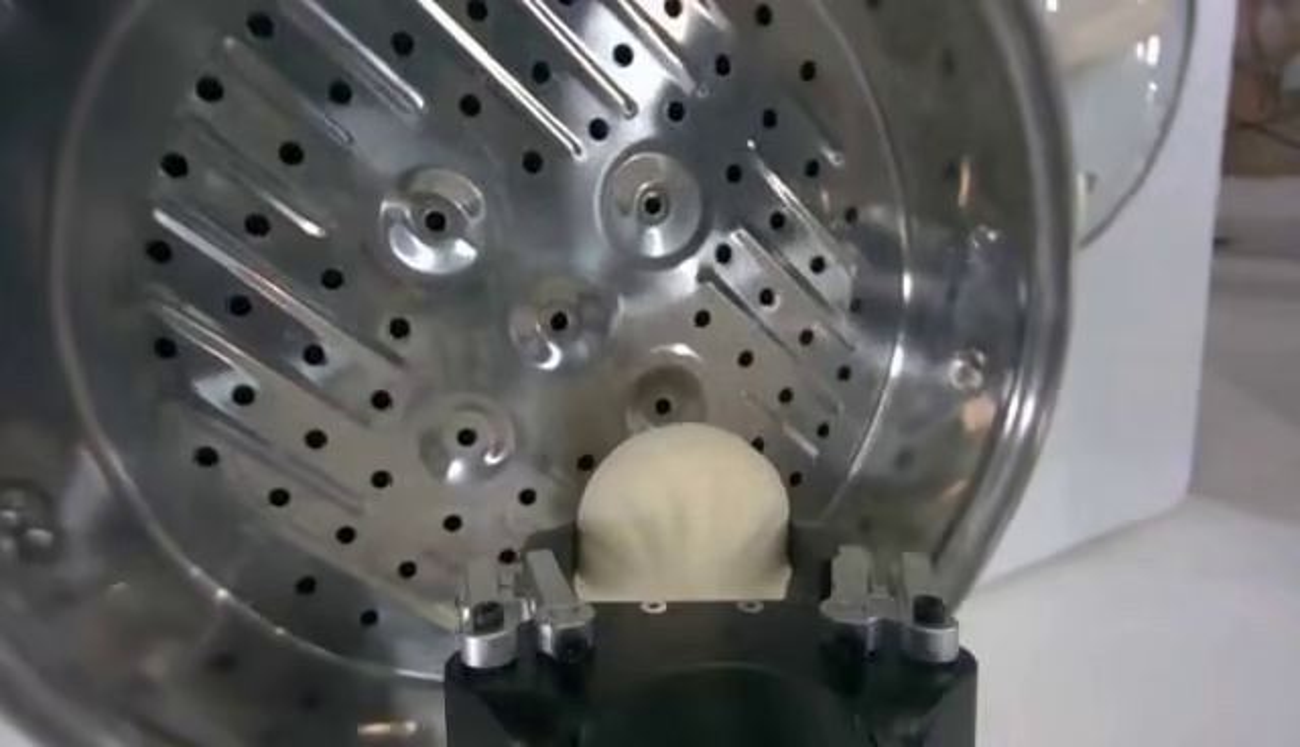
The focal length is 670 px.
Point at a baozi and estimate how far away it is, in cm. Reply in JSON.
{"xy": [681, 508], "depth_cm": 22.1}
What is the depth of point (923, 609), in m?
0.154
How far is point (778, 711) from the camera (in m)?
0.126
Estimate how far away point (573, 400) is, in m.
0.242
